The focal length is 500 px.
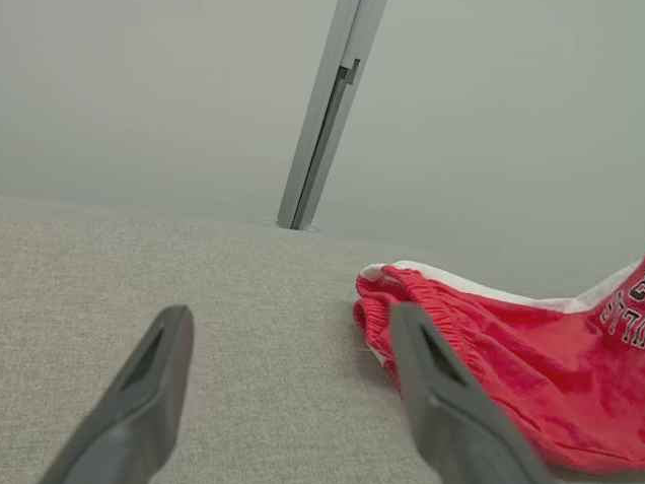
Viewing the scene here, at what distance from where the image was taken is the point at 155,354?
8.7 centimetres

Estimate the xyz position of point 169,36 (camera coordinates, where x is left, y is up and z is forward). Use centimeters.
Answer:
(18.3, 24.6, 60.6)

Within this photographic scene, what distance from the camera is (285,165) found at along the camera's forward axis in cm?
74.1

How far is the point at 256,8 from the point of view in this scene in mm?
627

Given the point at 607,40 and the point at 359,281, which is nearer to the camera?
the point at 359,281

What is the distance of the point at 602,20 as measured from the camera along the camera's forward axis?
0.796 meters

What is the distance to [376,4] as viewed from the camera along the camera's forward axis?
68.1 centimetres

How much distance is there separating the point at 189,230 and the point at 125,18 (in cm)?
32.0

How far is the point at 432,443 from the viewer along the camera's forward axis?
7.8cm

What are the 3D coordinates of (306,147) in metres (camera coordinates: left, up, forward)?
(0.024, 0.137, 0.744)

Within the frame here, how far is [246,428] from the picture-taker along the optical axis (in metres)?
0.226

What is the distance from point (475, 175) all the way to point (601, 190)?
0.969ft

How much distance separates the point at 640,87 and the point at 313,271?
2.584ft

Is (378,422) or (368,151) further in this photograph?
(368,151)

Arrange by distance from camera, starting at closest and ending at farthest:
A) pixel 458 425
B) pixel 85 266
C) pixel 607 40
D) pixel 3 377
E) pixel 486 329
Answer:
pixel 458 425 → pixel 3 377 → pixel 85 266 → pixel 486 329 → pixel 607 40

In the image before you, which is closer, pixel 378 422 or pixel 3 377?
pixel 3 377

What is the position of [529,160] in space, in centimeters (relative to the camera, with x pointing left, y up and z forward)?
(-35.9, 14.0, 88.9)

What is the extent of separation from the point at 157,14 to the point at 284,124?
0.209 m

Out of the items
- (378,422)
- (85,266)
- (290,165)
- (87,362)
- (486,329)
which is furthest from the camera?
(290,165)

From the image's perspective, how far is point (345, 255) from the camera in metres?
0.447

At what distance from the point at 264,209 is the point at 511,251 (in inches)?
19.69

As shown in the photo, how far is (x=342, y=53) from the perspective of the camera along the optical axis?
697 mm

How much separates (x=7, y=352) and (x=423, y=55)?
667 mm
